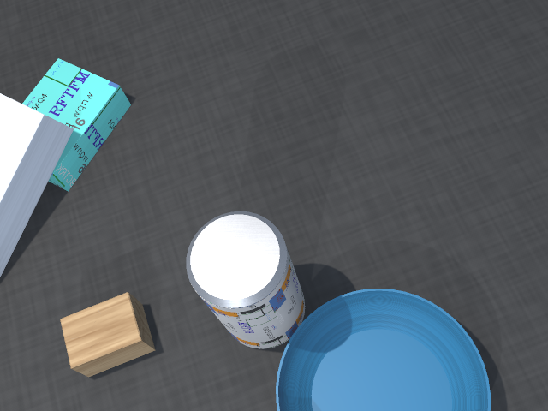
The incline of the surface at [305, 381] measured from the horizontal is 49°.
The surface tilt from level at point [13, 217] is 90°.
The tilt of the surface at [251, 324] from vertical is 0°.
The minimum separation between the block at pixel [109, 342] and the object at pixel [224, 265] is 2.4 inches.
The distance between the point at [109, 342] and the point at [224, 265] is 5.5 inches.
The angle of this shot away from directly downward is 26°.
